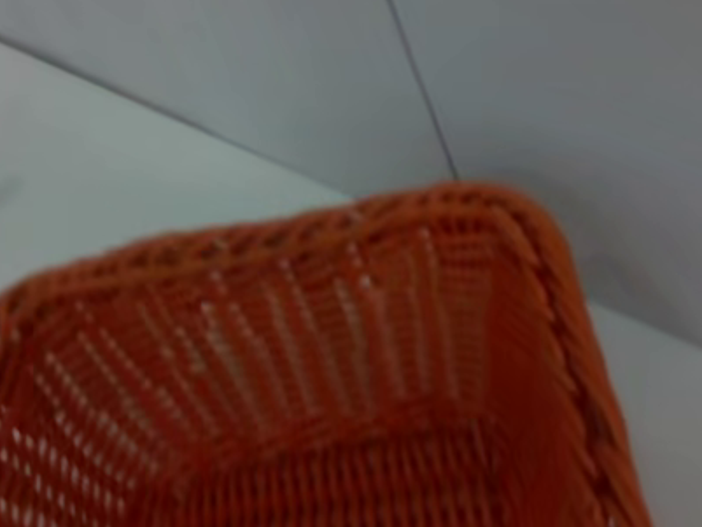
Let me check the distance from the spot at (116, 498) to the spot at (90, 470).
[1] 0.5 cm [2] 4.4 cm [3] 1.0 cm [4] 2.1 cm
[4]
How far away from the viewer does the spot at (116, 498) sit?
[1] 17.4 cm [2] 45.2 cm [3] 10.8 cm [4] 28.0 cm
[2]
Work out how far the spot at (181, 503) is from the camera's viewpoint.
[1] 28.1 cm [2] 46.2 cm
[2]
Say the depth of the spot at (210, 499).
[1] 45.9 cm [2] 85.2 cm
[1]
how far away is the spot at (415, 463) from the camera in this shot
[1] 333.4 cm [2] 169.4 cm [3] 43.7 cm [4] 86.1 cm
[3]
